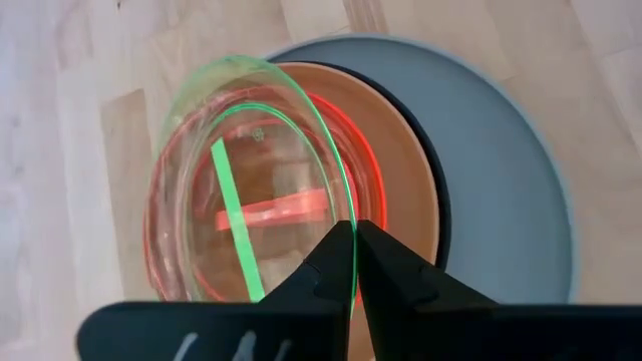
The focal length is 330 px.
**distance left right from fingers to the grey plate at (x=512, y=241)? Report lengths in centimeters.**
right by 9.8

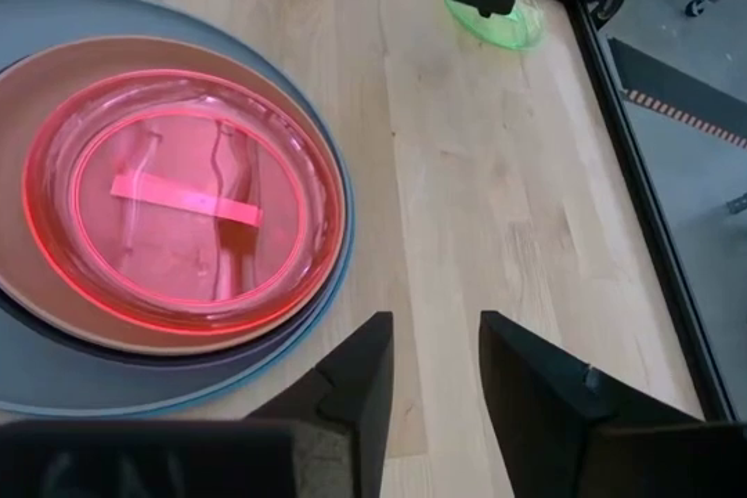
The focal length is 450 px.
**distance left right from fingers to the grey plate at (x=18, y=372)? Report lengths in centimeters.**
left by 18.6

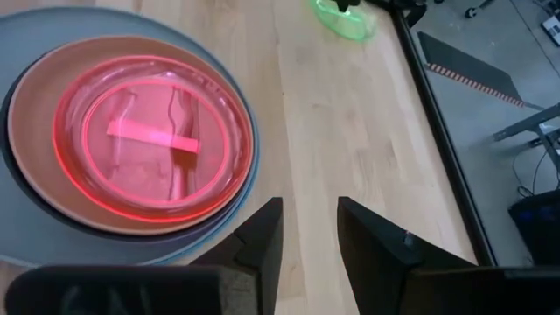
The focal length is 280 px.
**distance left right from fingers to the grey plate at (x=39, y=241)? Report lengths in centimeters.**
left by 19.0

